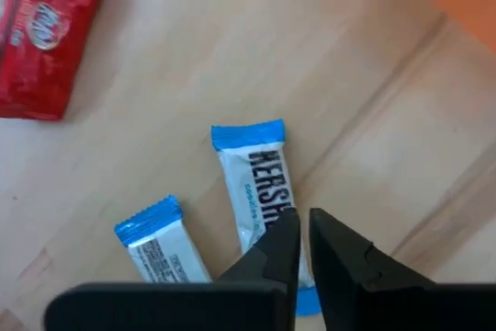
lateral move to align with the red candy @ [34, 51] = left by 4.8 in
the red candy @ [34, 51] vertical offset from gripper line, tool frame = up by 2.3 in
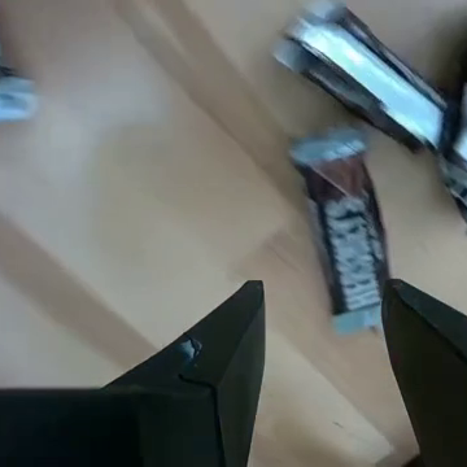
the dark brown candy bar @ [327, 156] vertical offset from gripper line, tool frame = up by 1.0 in
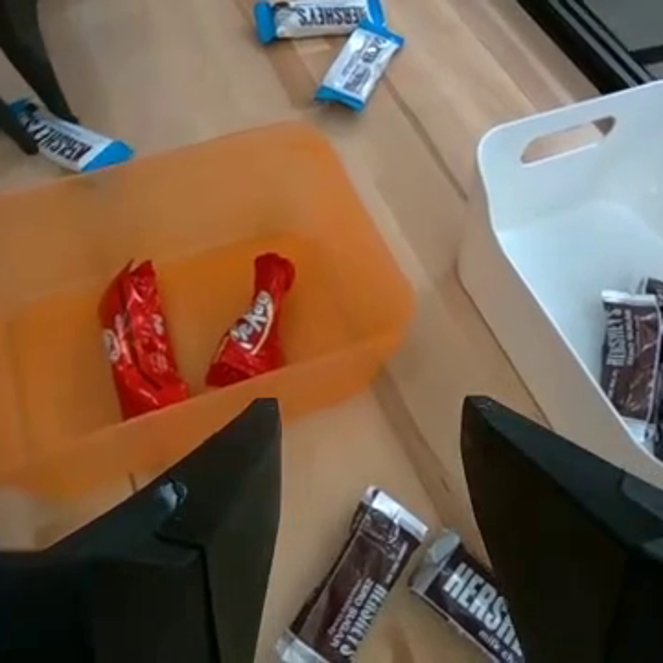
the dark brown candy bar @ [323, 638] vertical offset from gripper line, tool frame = down by 5.3 in
